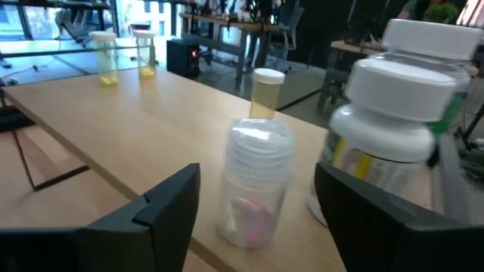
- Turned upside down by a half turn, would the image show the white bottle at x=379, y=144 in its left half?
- yes
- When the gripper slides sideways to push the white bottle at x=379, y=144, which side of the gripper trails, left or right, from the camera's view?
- left
